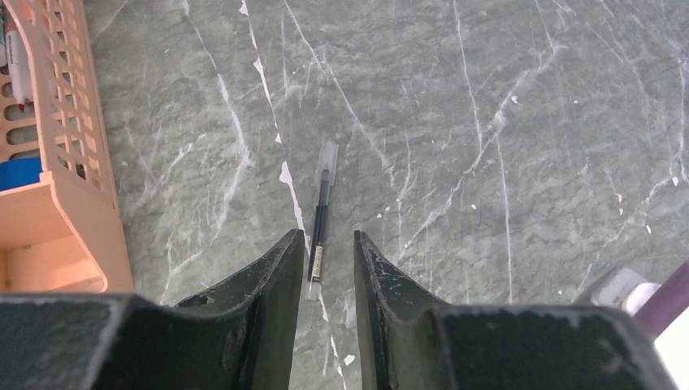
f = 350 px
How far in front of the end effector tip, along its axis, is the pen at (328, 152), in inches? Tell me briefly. The pen at (328, 152): 6.2 inches.
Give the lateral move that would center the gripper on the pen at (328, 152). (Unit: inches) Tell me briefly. Around 0.4 inches to the left.
